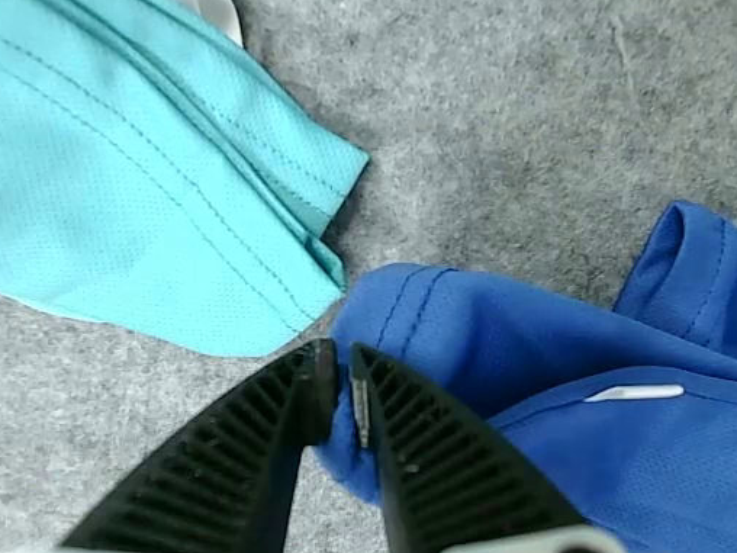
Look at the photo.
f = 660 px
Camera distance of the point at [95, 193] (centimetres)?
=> 15.7 centimeters.
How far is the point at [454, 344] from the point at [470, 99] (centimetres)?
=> 6.8 centimeters.
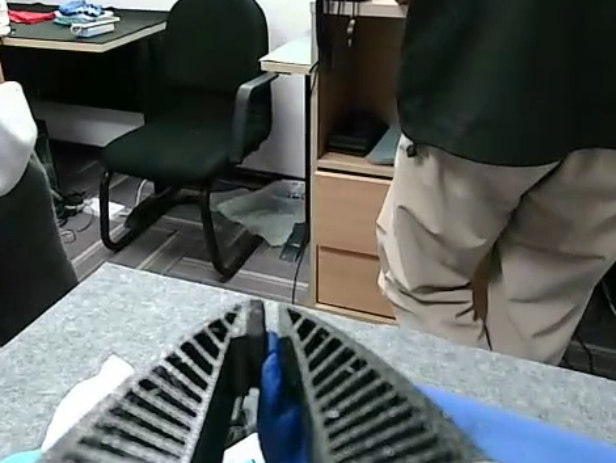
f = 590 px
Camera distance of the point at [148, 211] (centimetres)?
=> 208.7 centimeters.
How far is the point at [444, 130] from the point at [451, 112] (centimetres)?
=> 2.5 centimeters.
